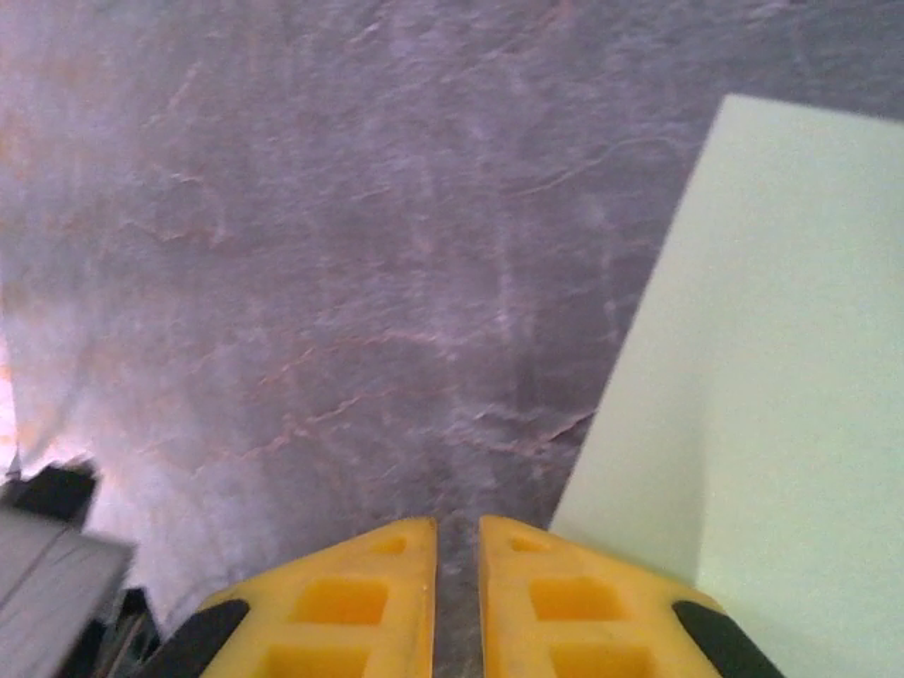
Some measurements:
> You're looking through the wrist camera. How would you move to aim straight at the sheet at (791, 396) in m? Count right and down as positive.
(+0.044, -0.033)
